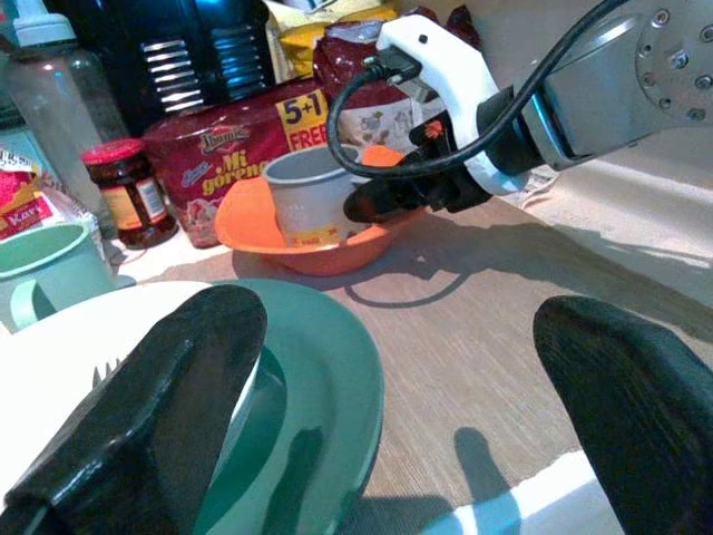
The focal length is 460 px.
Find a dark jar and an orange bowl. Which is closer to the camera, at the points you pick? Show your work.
Dark jar: pixel (117, 164), depth ≈ 43.4 cm
Orange bowl: pixel (246, 222), depth ≈ 38.1 cm
Compare the depths: 38.1 < 43.4
Closer: orange bowl
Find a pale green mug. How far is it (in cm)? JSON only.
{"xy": [52, 268], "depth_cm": 30.8}
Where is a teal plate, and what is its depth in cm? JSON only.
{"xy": [293, 476], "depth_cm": 19.5}
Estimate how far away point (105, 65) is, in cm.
50.2
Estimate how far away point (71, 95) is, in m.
0.45
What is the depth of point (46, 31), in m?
0.43
